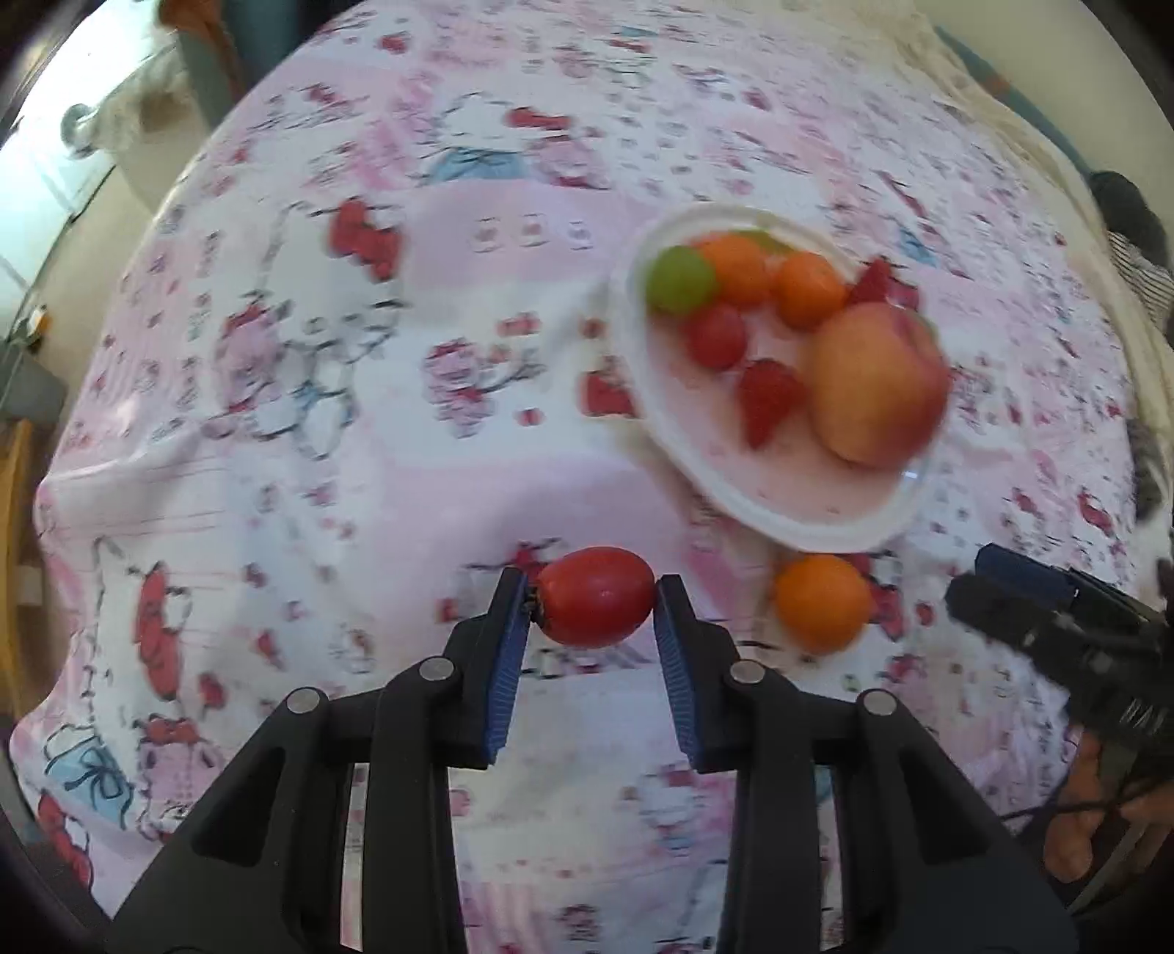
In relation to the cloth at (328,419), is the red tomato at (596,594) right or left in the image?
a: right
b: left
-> a
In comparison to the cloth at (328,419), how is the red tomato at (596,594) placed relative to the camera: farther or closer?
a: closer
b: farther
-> a
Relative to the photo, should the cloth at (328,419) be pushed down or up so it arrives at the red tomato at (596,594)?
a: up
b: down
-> b
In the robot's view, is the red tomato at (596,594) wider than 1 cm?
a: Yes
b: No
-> a
